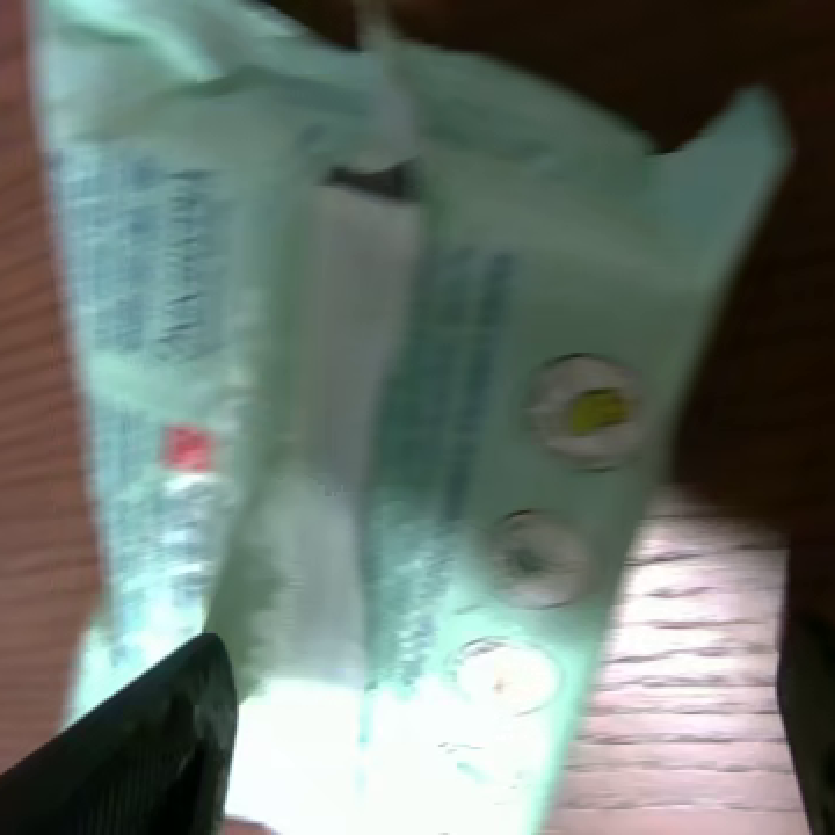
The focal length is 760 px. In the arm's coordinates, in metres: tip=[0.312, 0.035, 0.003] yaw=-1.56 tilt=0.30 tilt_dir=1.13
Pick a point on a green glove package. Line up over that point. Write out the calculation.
Green glove package: at (397, 263)
Spot straight below the gripper: (485, 690)
Error right in the image: about -0.005 m
Error up in the image: about 0.054 m
Image right, in the arm's axes = (cos(yaw), sin(yaw)) = (cos(-1.56), sin(-1.56)) = (0.011, -1.000)
Image up, in the arm's axes = (-sin(yaw), cos(yaw)) = (1.000, 0.011)
Move = error right * image right + error up * image up = -0.005 * (0.011, -1.000) + 0.054 * (1.000, 0.011) = (0.054, 0.006) m
New position = tip + move = (0.312, 0.035) + (0.054, 0.006) = (0.366, 0.041) m
Length of the move = sqrt(0.054^2 + 0.006^2) = 0.054 m
Lined up already (within 0.02 m)? 0.054 >= 0.02, so no
